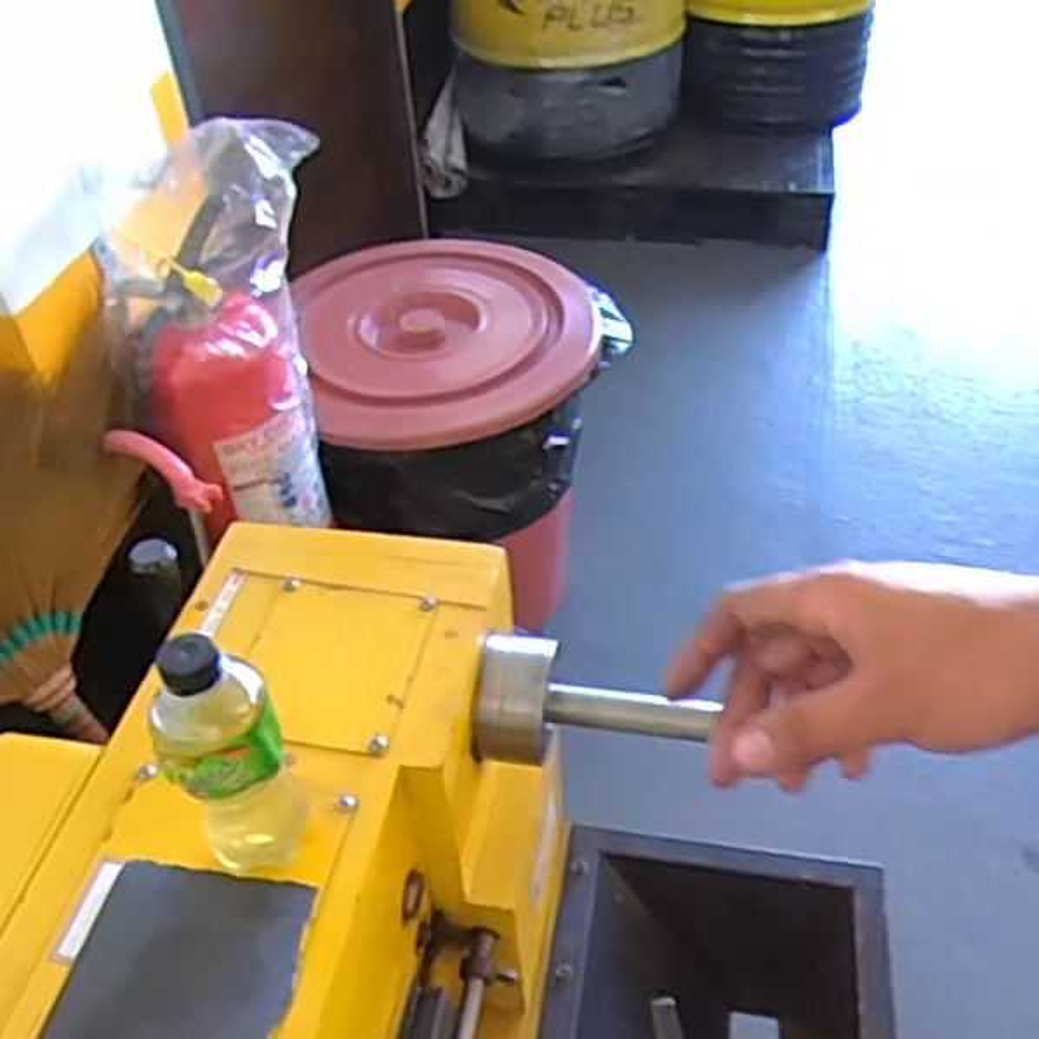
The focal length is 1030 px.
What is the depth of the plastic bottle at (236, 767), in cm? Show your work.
Opposite edges: (178, 633), (264, 867)
Actual size ≈ 13.0 cm
Apparent size = √((264 − 178)² + (867 − 633)²) = 249 px
Depth = focal length × actual size / apparent size = 1030 × 13.0 / 249 = 53.8 cm
